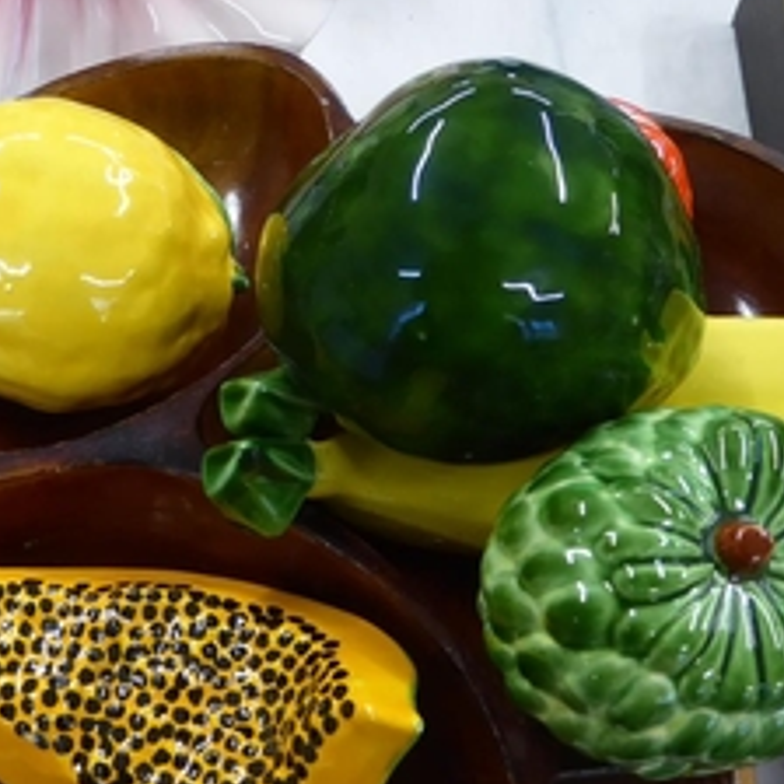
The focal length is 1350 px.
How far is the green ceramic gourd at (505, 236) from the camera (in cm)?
38.3
